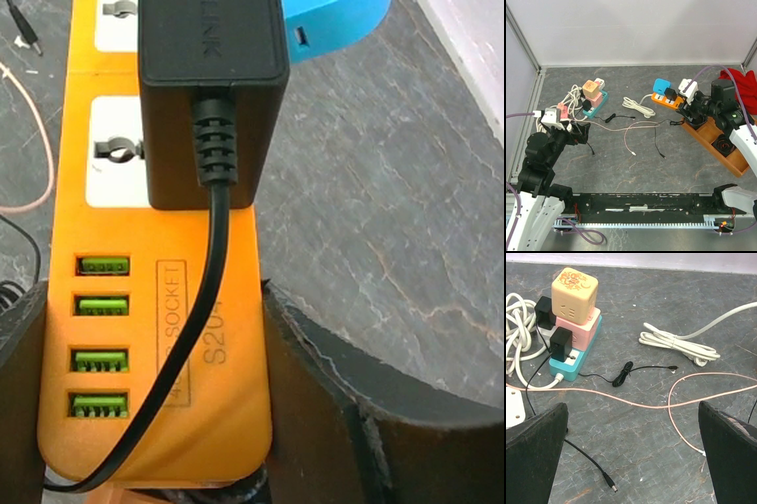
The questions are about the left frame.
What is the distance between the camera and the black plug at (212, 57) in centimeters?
9.5 centimeters.

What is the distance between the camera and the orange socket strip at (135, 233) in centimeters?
12.9 centimeters.

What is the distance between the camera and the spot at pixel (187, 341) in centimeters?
10.5 centimeters.

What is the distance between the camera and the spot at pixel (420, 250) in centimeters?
48.9 centimeters.

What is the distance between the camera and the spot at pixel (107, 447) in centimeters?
11.2 centimeters.

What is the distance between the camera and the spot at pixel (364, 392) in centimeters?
8.2 centimeters.

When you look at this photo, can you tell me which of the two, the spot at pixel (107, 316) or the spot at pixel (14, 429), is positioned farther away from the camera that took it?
The spot at pixel (107, 316).

